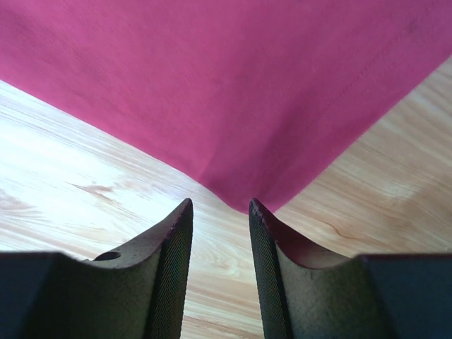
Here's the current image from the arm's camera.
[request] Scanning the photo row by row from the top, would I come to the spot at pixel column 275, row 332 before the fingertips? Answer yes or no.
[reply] no
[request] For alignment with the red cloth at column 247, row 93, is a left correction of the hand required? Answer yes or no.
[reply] no
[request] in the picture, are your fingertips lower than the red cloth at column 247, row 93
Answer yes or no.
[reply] yes
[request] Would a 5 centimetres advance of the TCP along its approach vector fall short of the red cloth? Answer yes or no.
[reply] no
